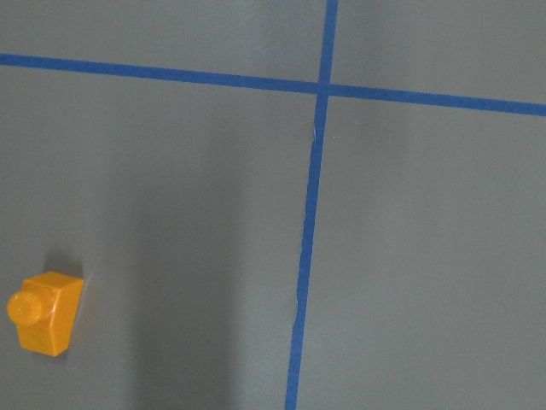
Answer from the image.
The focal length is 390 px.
How far off is pixel (518, 44) from whoever took this picture? In mm, please. Just the number. Answer: 345
what is distance between pixel (449, 140) and pixel (93, 30)
In mm, please. Just the number. Answer: 328
What's the camera depth reading for pixel (93, 30)? In mm, please. Just the number. Answer: 347
